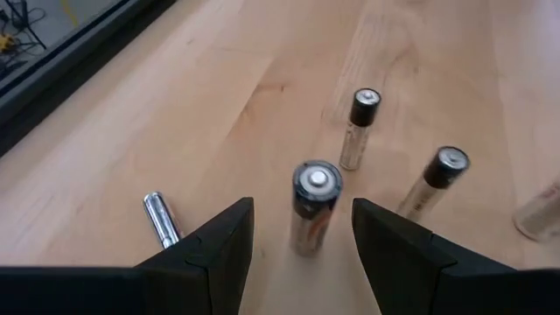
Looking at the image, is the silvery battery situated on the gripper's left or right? Left!
